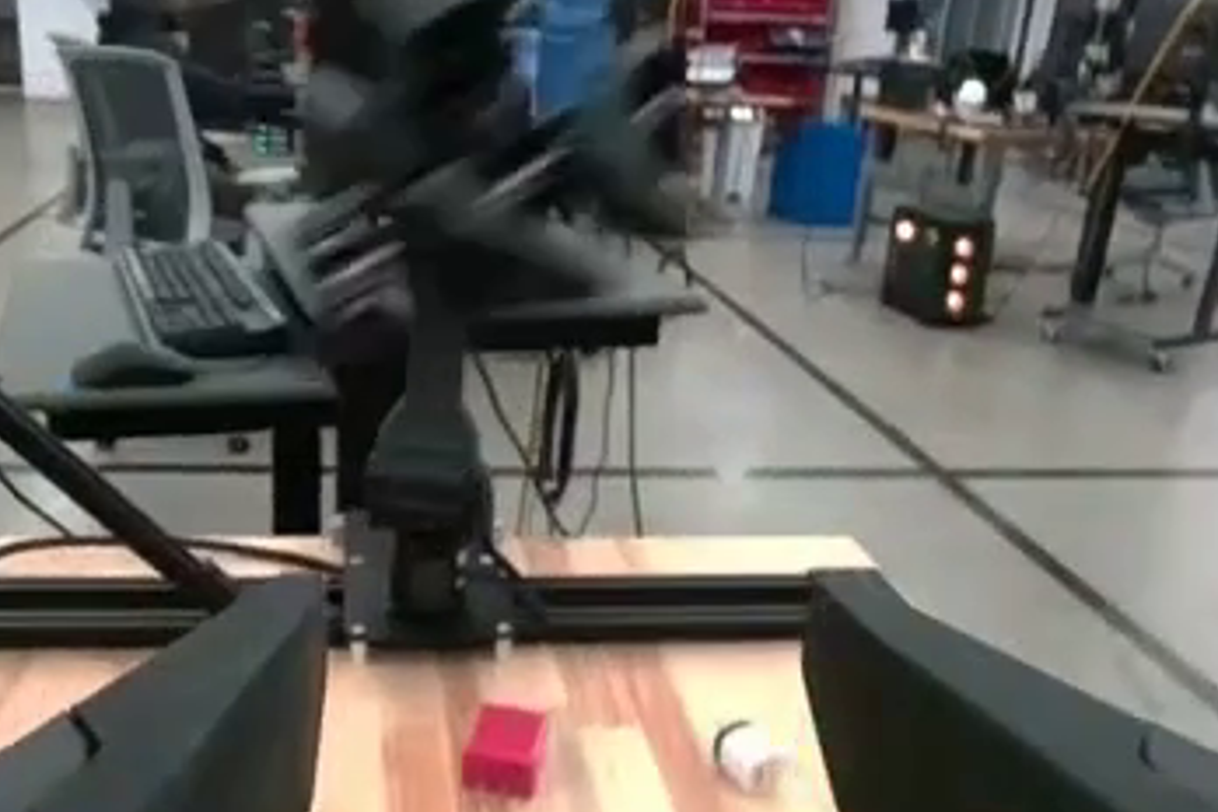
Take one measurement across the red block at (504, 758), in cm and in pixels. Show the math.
Actual span: about 5.9 cm
Endpoints: (498, 797), (513, 704)
Span in pixels = sqrt((513 - 498)^2 + (797 - 704)^2) = 94 px
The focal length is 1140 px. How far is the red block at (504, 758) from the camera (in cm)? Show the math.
Depth = focal length * actual span / span in pixels = 1140 * 5.9 / 94 = 71.6 cm
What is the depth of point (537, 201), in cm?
46.1
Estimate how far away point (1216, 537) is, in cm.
335.1
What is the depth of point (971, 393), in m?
4.48
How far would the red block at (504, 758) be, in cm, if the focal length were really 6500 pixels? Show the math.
Depth = focal length * actual span / span in pixels = 6500 * 5.9 / 94 = 408.0 cm
